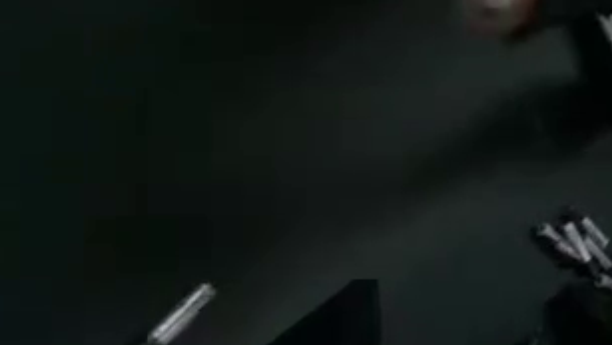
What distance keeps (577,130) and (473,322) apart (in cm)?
21.4

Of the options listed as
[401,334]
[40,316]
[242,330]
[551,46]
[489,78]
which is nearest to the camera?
[40,316]

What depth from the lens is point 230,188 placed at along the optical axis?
1.038 feet

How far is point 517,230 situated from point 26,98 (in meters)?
0.301

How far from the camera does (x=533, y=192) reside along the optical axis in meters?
0.447

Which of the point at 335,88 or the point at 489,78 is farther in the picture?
the point at 489,78

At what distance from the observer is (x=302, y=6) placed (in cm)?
37.6

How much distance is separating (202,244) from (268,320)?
1.83 inches

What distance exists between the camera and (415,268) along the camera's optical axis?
1.196 ft

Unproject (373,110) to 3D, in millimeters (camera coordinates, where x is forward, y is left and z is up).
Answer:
(384, -41, 36)

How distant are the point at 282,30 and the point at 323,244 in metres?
0.119

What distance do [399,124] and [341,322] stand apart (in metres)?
0.313

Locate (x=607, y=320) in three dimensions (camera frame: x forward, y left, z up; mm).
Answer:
(82, -41, -20)

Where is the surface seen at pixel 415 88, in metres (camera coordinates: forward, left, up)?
(0.409, -0.071, 0.053)

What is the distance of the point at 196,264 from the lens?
0.969 ft

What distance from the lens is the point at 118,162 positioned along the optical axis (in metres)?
0.292

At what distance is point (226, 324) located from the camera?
294 millimetres

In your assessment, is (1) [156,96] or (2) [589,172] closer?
(1) [156,96]

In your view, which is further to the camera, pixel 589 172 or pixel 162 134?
pixel 589 172

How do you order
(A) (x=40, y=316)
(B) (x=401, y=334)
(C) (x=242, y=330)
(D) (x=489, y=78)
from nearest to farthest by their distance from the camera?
(A) (x=40, y=316) < (C) (x=242, y=330) < (B) (x=401, y=334) < (D) (x=489, y=78)

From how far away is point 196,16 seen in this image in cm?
33.5

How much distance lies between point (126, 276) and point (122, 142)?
58mm

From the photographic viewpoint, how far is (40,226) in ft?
0.876
